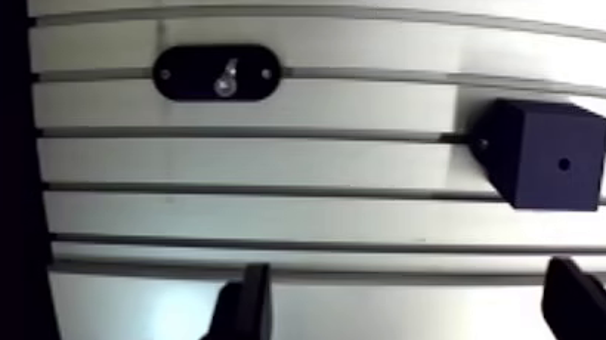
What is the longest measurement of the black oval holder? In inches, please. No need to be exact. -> 4 in
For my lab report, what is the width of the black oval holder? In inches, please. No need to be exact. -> 2 in
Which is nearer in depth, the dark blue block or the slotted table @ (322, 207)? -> the dark blue block
